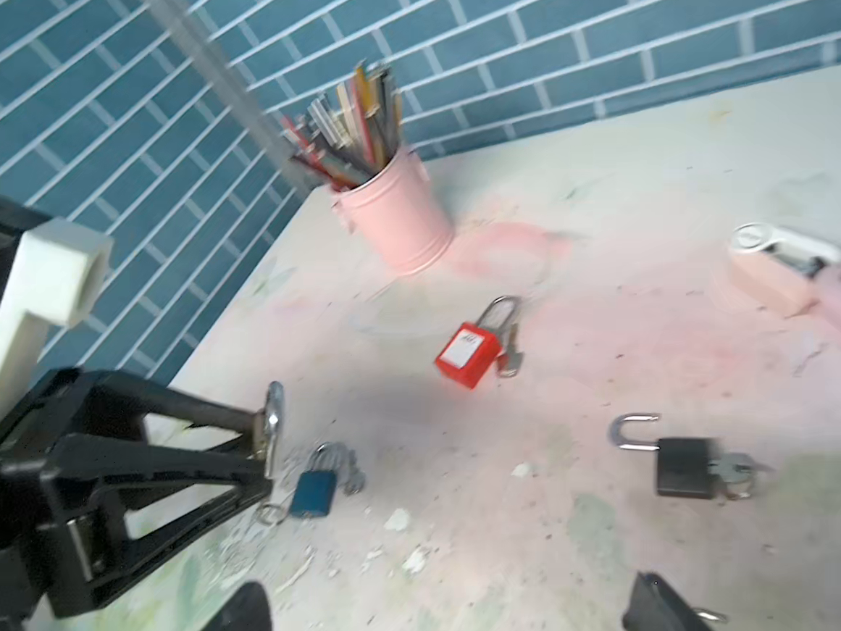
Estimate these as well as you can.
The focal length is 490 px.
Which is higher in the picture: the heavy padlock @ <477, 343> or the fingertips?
the heavy padlock @ <477, 343>

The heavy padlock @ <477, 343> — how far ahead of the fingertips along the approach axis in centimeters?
around 29.7 centimetres

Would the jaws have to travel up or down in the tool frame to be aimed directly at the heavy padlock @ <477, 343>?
down

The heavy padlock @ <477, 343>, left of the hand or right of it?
right

